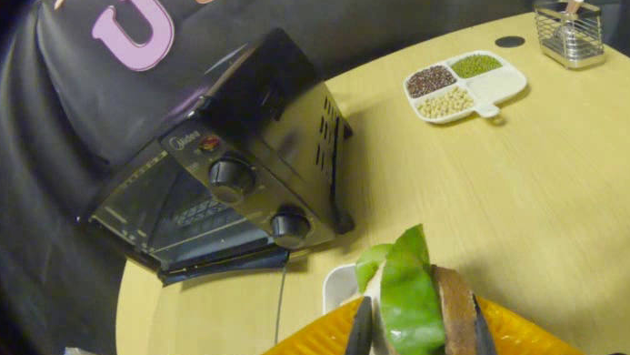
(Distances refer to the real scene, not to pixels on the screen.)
Input: Measure how far the point at column 462, row 207 and the point at column 169, row 175 are from each other.
Output: approx. 18.3 inches
Input: Roughly how much farther back than the point at column 595, row 351 is the point at column 508, row 229?
Output: approx. 4.1 inches
Input: How far is the point at column 462, row 207 from me, looking through this camera?
Output: approx. 9.6 inches
Input: how far between the point at column 527, row 15 and the point at column 314, row 107
Output: approx. 20.5 inches
Input: How far off is the point at column 570, row 260 from the point at column 595, row 351?
Output: approx. 3.6 inches
Input: Is the point at column 527, row 15 nearer to the camera than the point at column 314, row 107, or the other way round?
Output: the point at column 314, row 107
Input: From the camera's viewpoint, is the point at column 570, row 260 closer in than the point at column 169, row 175? Write 1 for yes and 0 for no.
Output: 1
